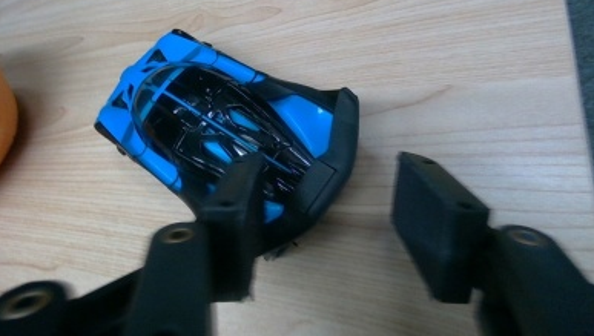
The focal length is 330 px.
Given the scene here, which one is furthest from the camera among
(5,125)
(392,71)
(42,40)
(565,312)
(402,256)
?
(42,40)

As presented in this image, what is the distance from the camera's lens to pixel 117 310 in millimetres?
65

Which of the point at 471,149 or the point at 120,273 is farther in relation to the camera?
the point at 120,273

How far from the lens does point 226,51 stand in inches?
7.40

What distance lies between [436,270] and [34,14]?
374mm

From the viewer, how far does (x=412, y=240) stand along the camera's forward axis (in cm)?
8.7

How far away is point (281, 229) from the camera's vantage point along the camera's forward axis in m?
0.088

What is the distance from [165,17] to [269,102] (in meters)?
0.156

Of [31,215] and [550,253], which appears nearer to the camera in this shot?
[550,253]

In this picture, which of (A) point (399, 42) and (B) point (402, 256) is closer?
(B) point (402, 256)

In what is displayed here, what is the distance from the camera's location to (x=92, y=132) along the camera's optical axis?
20.1cm

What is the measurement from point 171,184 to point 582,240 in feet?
0.453

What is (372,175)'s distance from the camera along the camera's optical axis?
5.22 inches

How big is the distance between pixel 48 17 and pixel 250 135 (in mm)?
285

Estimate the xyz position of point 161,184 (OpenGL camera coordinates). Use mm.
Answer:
(-68, -8, -168)

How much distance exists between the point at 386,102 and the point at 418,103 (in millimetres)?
13

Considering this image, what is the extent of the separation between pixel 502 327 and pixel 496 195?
63mm

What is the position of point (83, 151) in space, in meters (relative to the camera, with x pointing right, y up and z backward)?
(-0.127, 0.010, -0.198)

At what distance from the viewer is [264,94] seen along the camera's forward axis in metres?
0.114

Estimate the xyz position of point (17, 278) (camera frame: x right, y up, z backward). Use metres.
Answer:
(-0.149, -0.059, -0.178)

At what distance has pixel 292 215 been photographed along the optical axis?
87 millimetres

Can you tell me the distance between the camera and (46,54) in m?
0.257

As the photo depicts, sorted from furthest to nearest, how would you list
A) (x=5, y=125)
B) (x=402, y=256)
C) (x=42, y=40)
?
(x=42, y=40)
(x=5, y=125)
(x=402, y=256)
